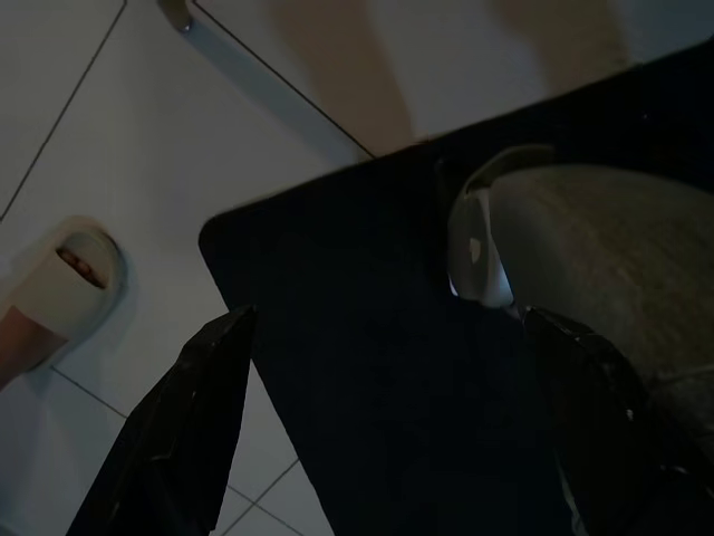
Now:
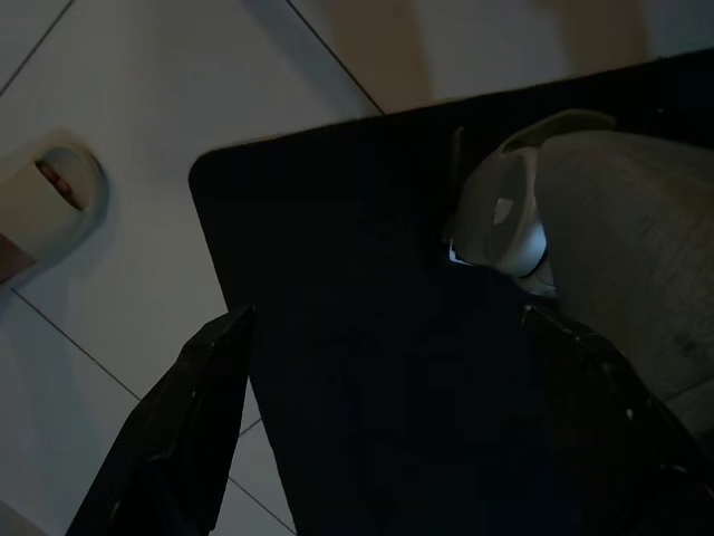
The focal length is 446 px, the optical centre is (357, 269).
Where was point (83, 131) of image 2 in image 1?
[95, 214]
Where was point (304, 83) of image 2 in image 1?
[294, 140]
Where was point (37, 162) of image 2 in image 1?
[57, 249]
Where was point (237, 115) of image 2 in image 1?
[236, 179]
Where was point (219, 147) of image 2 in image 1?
[223, 211]
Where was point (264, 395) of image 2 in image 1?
[297, 435]
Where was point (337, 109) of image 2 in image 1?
[329, 160]
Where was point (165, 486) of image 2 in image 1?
on the gripper
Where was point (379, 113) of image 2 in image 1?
[370, 157]
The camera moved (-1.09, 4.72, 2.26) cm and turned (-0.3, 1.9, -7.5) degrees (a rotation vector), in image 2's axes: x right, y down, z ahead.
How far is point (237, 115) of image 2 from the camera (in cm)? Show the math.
In image 1: (236, 179)
Lens distortion: small
Without the rotation = (236, 179) rotated by (0.3, -1.9, 7.5) degrees = (233, 160)
Disparity in y = 160 - 115 = 45 px
Pixels from centre = 160 - 269 = -109 px
Depth = (focal length · move down - pixels from centre · move ahead) / disparity = (446 · 4.72 - (-109) · 2.26) / 45 = (2105.12 - (-246.34)) / 45 = 2351.46 / 45 = 52.3 cm
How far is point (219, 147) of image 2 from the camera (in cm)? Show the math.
In image 1: (223, 211)
Lens distortion: small
Without the rotation = (223, 211) rotated by (0.3, -1.9, 7.5) degrees = (216, 190)
Disparity in y = 190 - 147 = 43 px
Pixels from centre = 190 - 269 = -79 px
Depth = (focal length · move down - pixels from centre · move ahead) / disparity = (446 · 4.72 - (-79) · 2.26) / 43 = (2105.12 - (-178.54)) / 43 = 2283.66 / 43 = 53.1 cm
